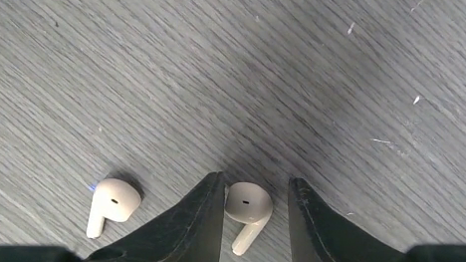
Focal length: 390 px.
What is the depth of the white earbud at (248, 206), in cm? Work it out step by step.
Physical size ≈ 2.7 cm
Edge pixels: (248, 182), (248, 247)
Apparent size = 247 - 182 = 65 px
Distance = focal length × physical size / apparent size = 390 × 2.7 / 65 = 16.2 cm
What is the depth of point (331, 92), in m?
0.141
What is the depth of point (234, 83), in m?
0.144
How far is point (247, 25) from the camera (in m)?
0.138
